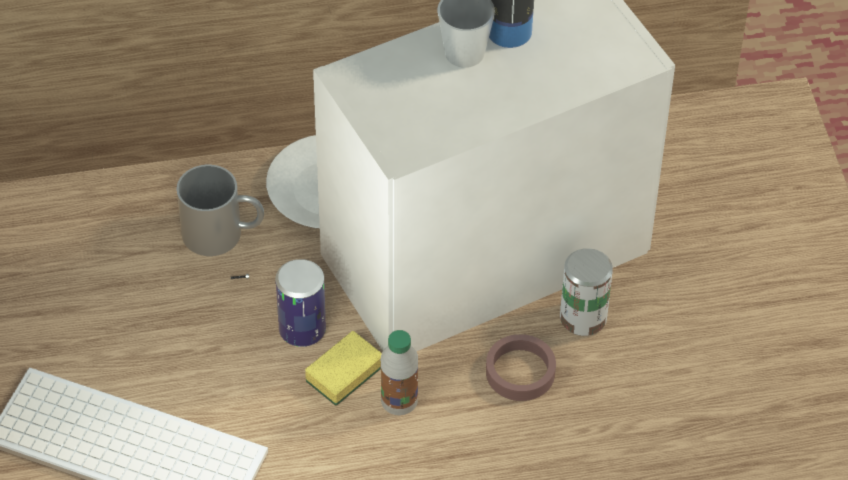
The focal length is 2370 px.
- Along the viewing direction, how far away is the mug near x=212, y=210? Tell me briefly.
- 10.9 ft.
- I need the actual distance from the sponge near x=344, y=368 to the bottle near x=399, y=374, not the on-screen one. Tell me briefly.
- 0.4 ft
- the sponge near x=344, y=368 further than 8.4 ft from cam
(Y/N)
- Y
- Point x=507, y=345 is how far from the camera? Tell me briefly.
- Close to 10.8 ft.
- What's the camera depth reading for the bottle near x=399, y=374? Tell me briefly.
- Roughly 10.4 ft from the viewpoint.
